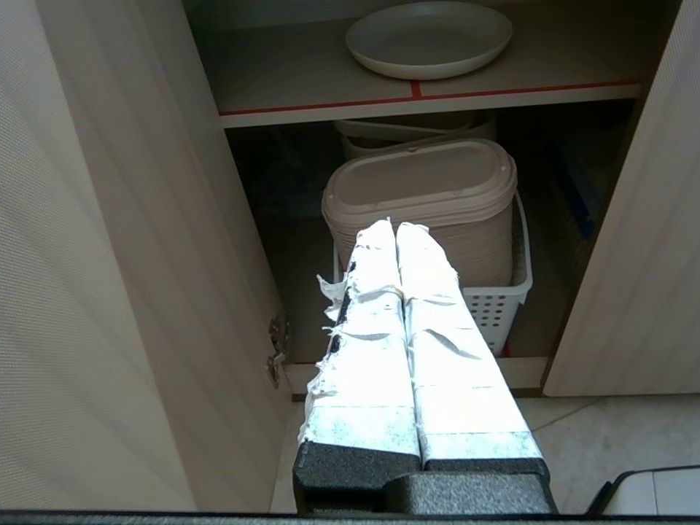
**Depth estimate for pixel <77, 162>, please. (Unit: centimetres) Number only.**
30

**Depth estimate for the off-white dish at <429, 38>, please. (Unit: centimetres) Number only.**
61

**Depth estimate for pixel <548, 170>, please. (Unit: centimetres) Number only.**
82

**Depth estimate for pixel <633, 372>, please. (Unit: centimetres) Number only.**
67

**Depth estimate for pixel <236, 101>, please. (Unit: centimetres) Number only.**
56

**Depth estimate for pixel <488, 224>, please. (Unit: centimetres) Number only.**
56

